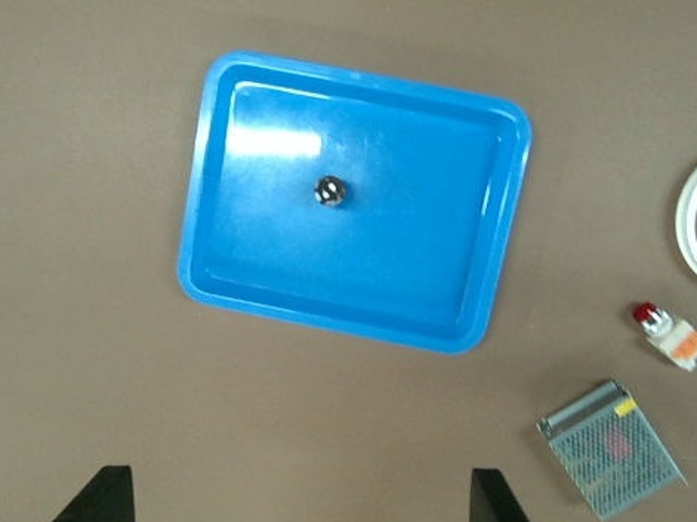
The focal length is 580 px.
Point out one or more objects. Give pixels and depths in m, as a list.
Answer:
- blue tray (450,321): 0.627 m

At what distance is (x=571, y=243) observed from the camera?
2.027 feet

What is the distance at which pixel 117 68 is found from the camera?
61.2 cm

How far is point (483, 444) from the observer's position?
649 millimetres

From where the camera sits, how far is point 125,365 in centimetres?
65.3

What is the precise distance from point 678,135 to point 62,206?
66.3 cm

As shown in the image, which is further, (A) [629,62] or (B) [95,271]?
(B) [95,271]

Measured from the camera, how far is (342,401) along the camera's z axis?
0.648 metres

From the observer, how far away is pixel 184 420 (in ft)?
2.159

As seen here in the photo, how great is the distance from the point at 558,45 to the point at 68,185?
54.2cm

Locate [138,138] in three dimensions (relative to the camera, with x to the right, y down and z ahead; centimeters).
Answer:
(-22.8, -13.3, 62.0)

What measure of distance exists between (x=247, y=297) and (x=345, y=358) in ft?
0.422

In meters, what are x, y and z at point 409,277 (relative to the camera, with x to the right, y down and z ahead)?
(0.066, 0.018, 0.626)

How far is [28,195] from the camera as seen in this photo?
0.632 meters

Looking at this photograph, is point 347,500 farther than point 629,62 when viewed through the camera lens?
Yes

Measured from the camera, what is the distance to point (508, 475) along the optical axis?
0.652 m

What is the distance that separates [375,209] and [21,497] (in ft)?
1.817

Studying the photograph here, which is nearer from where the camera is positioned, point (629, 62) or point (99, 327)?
point (629, 62)
